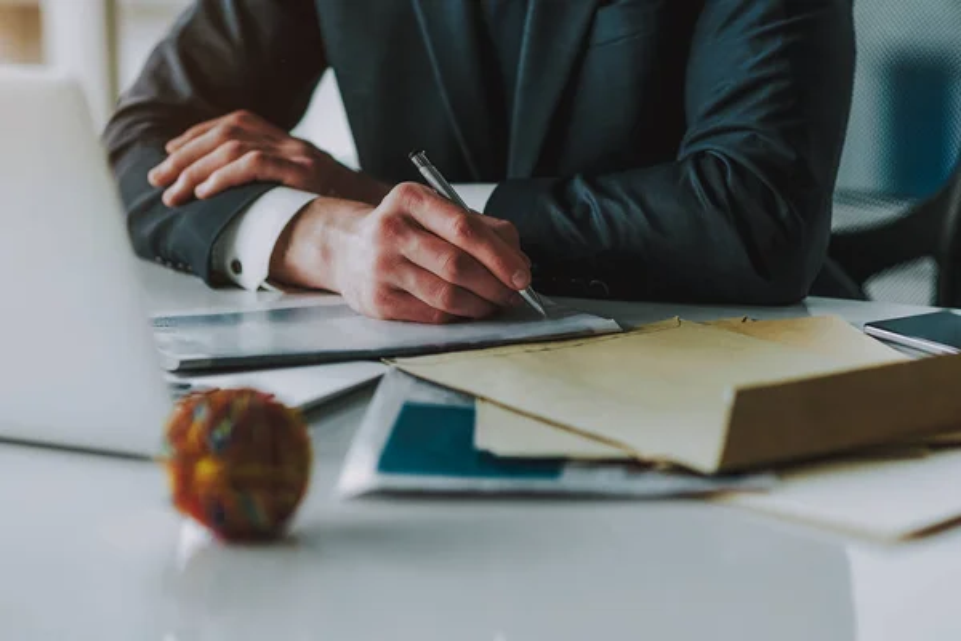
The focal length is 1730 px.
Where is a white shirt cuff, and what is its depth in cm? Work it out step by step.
Position in the image: (257, 236)
Endpoints: (228, 276), (292, 189)
Size in pixels = sqrt((292 - 228)^2 + (276 - 189)^2) = 108 px
Actual size: about 8.1 cm
Depth = focal length * actual size / size in pixels = 1730 * 8.1 / 108 = 129.8 cm
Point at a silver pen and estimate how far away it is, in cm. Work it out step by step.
Position in the image: (460, 202)
Endpoints: (415, 151), (546, 316)
Size in pixels = sqrt((546 - 415)^2 + (316 - 151)^2) = 211 px
Actual size: about 14.4 cm
Depth = focal length * actual size / size in pixels = 1730 * 14.4 / 211 = 118.1 cm
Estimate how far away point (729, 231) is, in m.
1.276
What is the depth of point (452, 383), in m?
0.940
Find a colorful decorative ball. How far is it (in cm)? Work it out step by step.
Position in the image: (237, 462)
Endpoints: (196, 393), (281, 534)
Size in pixels = sqrt((281 - 196)^2 + (534 - 393)^2) = 165 px
Actual size: about 7.1 cm
Depth = focal length * actual size / size in pixels = 1730 * 7.1 / 165 = 74.4 cm
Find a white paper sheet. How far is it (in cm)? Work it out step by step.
Position in the image: (346, 335)
Endpoints: (157, 342), (615, 326)
Size in pixels = sqrt((615 - 157)^2 + (342 - 326)^2) = 458 px
Actual size: about 28.1 cm
Depth = focal length * actual size / size in pixels = 1730 * 28.1 / 458 = 106.1 cm
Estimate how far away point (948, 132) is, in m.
1.750
